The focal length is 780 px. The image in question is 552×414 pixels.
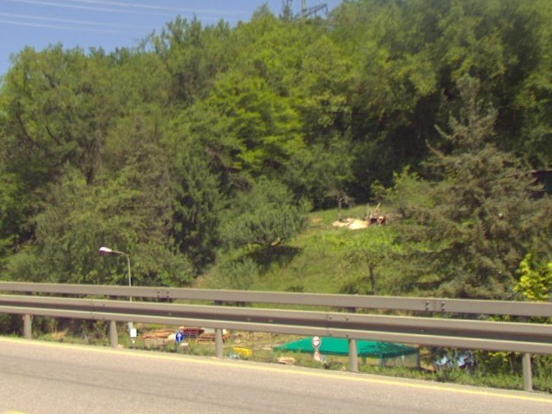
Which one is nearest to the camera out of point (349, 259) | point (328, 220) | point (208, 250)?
point (349, 259)

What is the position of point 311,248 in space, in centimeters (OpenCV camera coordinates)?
(264, 318, 6408)

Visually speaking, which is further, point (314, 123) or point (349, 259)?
point (314, 123)

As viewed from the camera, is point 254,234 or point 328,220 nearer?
point 254,234

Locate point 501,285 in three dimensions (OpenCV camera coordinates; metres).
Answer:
(7.92, 2.78, 30.41)

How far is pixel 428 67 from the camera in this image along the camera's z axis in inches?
2720

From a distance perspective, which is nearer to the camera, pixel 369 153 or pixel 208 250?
pixel 208 250

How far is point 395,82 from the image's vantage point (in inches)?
2742

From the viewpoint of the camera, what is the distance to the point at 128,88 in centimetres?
7808

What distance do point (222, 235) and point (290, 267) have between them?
875 cm

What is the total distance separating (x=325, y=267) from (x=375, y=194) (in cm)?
1409

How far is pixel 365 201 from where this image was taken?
234 ft

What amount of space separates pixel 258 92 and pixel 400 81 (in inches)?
535

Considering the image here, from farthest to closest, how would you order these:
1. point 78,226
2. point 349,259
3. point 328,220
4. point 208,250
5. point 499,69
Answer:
point 499,69
point 328,220
point 208,250
point 78,226
point 349,259

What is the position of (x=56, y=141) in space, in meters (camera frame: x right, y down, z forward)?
(-21.03, -6.23, 73.21)

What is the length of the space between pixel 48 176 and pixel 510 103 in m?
42.7

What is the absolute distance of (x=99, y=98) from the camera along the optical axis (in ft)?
230

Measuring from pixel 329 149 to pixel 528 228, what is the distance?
48179mm

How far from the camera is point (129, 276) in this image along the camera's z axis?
55.6 metres

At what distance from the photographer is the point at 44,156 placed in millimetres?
75792

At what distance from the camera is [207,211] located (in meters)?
61.9

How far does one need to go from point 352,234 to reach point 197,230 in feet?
39.3

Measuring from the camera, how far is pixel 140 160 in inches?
2382
